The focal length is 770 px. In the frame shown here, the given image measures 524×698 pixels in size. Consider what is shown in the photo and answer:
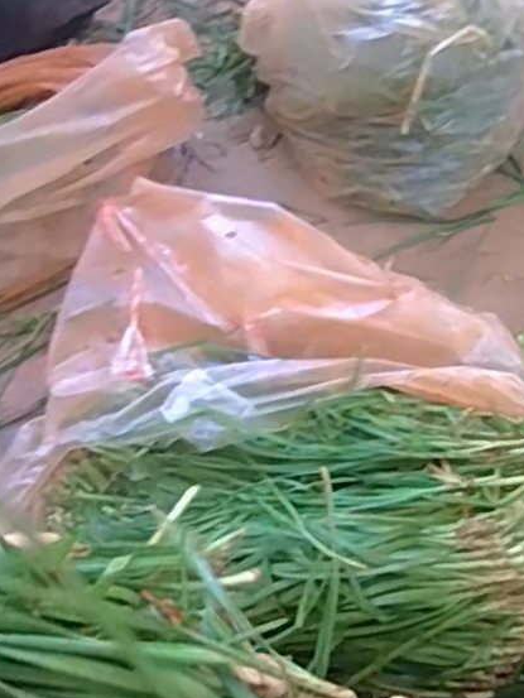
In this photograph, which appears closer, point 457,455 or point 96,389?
point 457,455

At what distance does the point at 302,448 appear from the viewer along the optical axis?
861 millimetres

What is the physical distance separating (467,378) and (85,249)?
1.930ft

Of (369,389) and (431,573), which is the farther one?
(369,389)

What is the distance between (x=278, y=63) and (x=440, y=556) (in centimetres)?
80.4

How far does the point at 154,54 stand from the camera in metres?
1.168

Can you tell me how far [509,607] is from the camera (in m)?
0.676

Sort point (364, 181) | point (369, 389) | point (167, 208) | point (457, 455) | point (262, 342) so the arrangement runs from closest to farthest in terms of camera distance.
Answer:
point (457, 455) < point (369, 389) < point (262, 342) < point (167, 208) < point (364, 181)

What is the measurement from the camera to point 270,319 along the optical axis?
3.146 feet

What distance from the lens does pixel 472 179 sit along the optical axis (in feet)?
3.930

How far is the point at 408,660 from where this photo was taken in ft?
2.267

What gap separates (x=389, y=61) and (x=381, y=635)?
2.606 feet

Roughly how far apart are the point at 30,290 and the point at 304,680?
897 mm

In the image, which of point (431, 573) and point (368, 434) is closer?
point (431, 573)

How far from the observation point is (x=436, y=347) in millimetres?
905

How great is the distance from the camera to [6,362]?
1112 millimetres

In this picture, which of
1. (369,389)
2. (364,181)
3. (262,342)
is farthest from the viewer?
(364,181)

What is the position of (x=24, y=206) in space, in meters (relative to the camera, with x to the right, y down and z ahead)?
(-0.341, -0.205, 1.183)

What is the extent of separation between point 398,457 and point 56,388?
0.422 m

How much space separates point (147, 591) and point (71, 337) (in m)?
0.650

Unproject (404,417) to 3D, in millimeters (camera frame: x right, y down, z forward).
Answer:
(157, 75, 830)

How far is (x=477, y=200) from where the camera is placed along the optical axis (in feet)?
3.936

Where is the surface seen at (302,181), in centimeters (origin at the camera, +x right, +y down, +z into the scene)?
(7.1, -27.6, 129.6)
